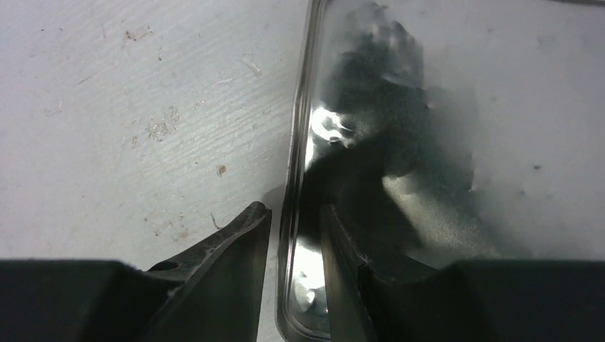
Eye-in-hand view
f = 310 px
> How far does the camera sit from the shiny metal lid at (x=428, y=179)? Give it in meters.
0.148 m.
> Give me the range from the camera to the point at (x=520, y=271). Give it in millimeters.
33 mm.
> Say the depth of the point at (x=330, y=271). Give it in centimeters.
10.4 cm.
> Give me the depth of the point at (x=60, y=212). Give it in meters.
0.163 m.
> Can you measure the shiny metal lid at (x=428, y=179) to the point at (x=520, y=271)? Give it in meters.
0.121 m.
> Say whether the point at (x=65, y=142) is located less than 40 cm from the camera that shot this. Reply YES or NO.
YES.
